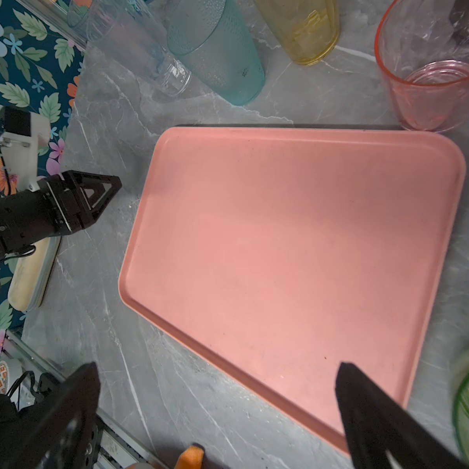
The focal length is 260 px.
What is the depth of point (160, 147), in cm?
44.0
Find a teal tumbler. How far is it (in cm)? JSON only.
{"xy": [210, 41], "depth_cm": 25.6}
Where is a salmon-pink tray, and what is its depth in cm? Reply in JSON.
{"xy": [290, 235], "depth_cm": 29.1}
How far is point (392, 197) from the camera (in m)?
0.243
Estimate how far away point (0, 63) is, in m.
0.591
